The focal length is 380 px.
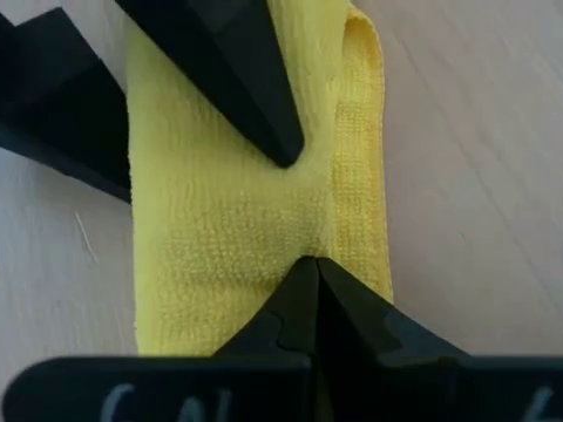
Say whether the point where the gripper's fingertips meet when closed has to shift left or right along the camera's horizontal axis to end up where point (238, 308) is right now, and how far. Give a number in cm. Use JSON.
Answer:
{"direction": "left", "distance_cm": 2.3}

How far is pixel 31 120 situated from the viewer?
97 millimetres

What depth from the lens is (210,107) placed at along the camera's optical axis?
99mm

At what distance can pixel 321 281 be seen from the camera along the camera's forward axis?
0.285 ft

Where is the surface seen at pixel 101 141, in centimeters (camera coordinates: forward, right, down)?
(10.7, -5.1, -2.0)

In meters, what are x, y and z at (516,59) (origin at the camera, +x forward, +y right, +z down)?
(0.115, 0.073, -0.047)

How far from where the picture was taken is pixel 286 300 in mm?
75

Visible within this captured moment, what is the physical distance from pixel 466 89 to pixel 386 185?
3.9 centimetres

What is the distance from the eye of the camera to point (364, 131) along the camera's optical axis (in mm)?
116

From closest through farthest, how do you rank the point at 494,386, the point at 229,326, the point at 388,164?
the point at 494,386 < the point at 229,326 < the point at 388,164

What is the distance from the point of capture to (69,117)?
0.103 meters

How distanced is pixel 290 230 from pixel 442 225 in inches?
1.84

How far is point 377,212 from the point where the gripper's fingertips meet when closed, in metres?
0.024

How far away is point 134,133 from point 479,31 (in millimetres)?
110

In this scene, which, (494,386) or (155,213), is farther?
(155,213)

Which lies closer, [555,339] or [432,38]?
[555,339]

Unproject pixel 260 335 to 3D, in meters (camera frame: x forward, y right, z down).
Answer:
(0.062, -0.003, 0.020)

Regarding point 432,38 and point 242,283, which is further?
point 432,38

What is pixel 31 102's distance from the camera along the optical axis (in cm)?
9.7

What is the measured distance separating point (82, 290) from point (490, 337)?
122 mm

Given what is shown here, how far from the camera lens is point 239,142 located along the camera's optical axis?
100 millimetres

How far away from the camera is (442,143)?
0.380 ft

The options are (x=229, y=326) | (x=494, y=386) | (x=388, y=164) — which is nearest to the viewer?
(x=494, y=386)

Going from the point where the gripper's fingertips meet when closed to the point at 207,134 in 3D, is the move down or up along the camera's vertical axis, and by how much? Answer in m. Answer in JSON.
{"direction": "up", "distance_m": 0.039}

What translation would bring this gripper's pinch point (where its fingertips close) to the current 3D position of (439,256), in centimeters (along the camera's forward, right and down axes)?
(0.2, 3.4, -0.6)

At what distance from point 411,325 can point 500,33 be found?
0.340 ft
